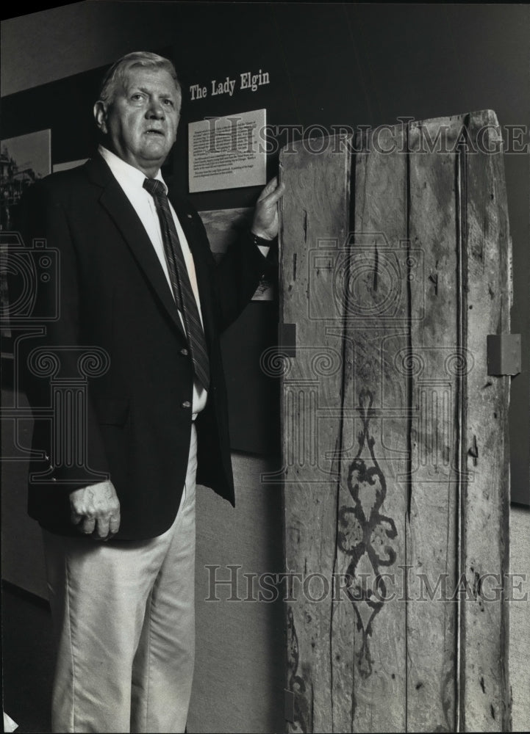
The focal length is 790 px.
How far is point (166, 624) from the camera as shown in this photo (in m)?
2.29

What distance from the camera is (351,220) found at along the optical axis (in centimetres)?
206

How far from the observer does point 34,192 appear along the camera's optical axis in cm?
233

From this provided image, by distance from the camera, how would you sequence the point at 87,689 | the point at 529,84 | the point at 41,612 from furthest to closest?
the point at 41,612 → the point at 87,689 → the point at 529,84

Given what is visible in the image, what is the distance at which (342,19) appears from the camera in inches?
80.1

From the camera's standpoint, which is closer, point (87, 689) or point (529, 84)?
point (529, 84)

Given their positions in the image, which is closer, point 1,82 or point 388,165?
point 388,165

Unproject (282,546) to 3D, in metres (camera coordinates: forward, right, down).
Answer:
(2.22, 0.05, 0.51)

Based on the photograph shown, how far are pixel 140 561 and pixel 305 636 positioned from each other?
0.51 metres

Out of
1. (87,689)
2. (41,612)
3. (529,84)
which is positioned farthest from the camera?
(41,612)

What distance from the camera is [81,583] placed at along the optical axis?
87.1 inches

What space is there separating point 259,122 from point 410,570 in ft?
4.14

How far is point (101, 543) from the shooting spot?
85.6 inches

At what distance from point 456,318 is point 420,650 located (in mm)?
862

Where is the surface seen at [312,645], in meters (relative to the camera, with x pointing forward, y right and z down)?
(2.18, 0.13, 0.77)

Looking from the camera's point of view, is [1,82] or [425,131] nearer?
[425,131]

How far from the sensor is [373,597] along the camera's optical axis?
2088mm

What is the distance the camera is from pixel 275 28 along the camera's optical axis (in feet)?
6.95

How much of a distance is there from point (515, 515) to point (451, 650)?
385mm

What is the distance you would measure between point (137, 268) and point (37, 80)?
2.82 ft

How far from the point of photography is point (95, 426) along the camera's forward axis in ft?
7.22

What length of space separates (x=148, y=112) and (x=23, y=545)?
5.13ft

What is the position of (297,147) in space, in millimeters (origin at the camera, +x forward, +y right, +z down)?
(2104, 86, -588)
